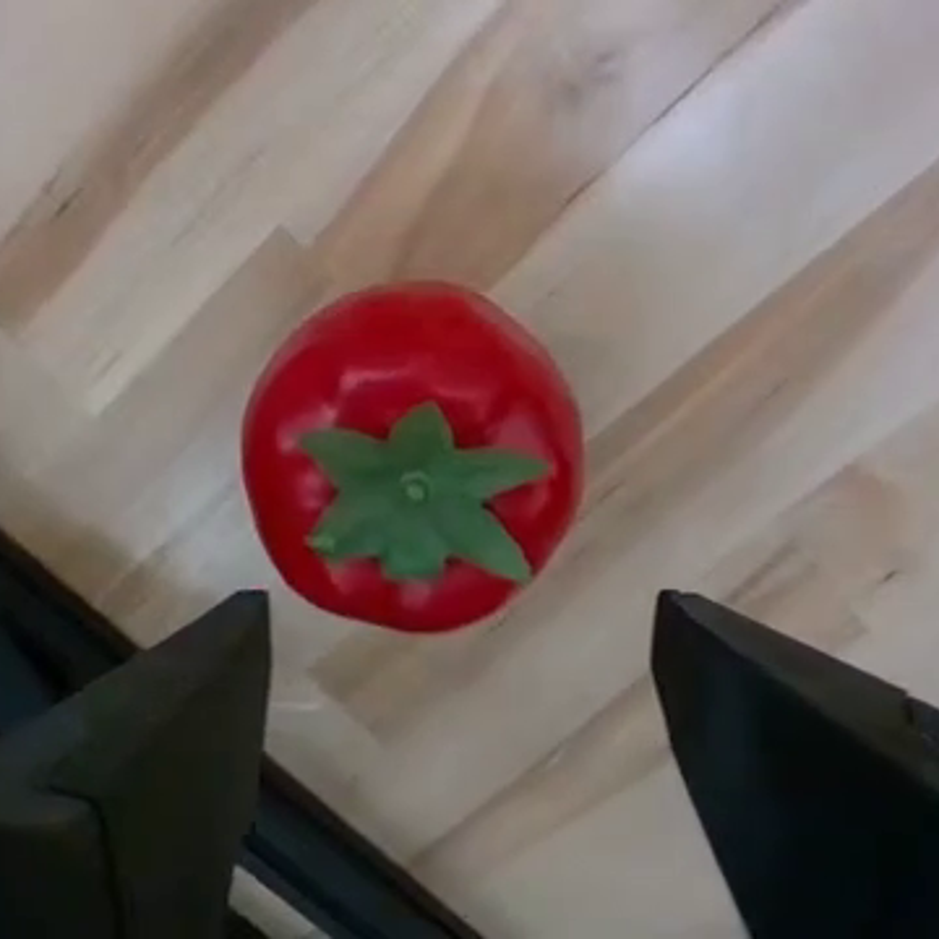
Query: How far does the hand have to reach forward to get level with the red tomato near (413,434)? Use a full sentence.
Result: Moving straight along its axis, the tool tip reaches the level of the red tomato near (413,434) after 4.2cm.
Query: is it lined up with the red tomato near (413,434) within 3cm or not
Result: yes
